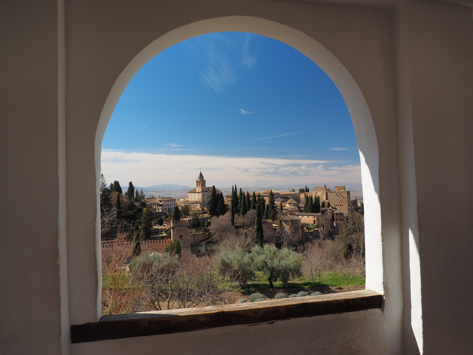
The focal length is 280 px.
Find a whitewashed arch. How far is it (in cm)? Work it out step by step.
Position in the image: (326, 65)
Endpoints: (149, 44), (376, 175)
Apparent size = √((376 − 149)² + (175 − 44)²) = 262 px
True size ≈ 124.5 cm
Depth = focal length × true size / apparent size = 280 × 124.5 / 262 = 133.1 cm
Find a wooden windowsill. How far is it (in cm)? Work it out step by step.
Position in the image: (222, 316)
Endpoints: (70, 332), (380, 299)
Apparent size = √((380 − 70)² + (332 − 299)²) = 312 px
True size ≈ 142.1 cm
Depth = focal length × true size / apparent size = 280 × 142.1 / 312 = 127.5 cm
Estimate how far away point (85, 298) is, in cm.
125.4
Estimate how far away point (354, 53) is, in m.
1.33
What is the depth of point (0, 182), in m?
1.22
